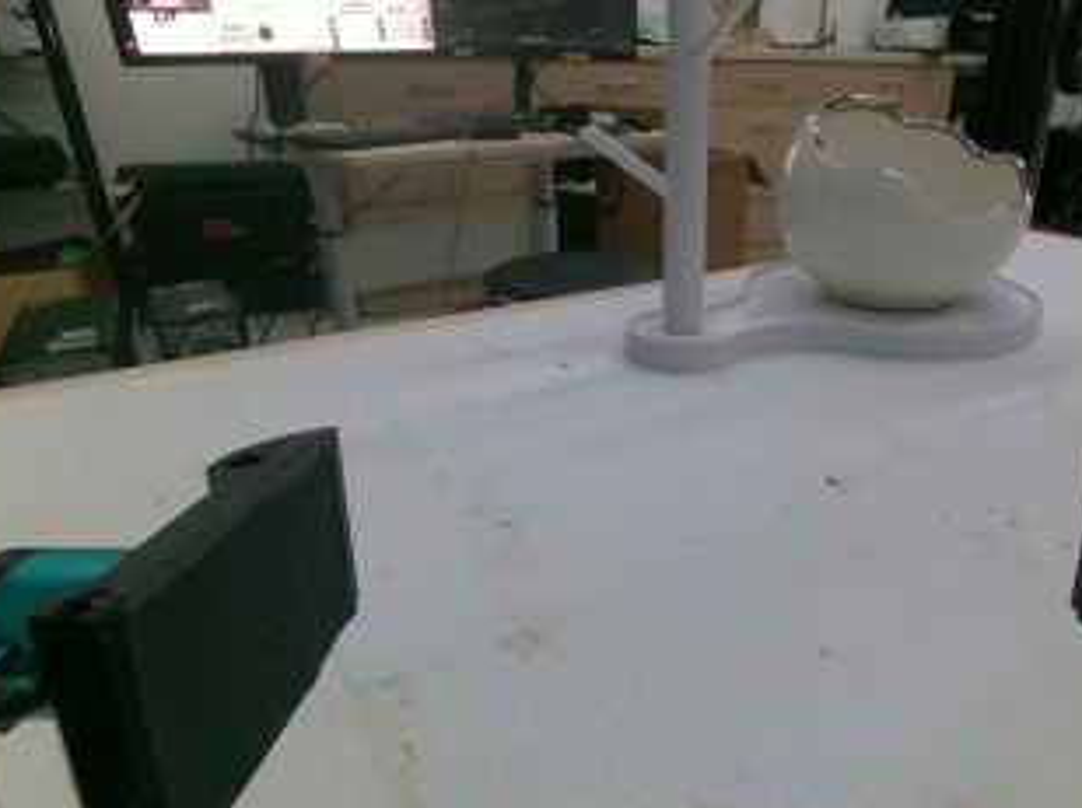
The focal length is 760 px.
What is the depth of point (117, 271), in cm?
205.6
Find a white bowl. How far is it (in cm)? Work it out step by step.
Location: (901, 204)
Endpoints: (785, 161), (1000, 263)
Span in the image = √((1000 - 785)² + (263 - 161)²) = 238 px
True span ≈ 12.3 cm
Distance from the camera = focal length · true span / span in the image = 760 · 12.3 / 238 = 39.3 cm
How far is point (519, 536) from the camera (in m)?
0.238
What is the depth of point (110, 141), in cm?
244.2
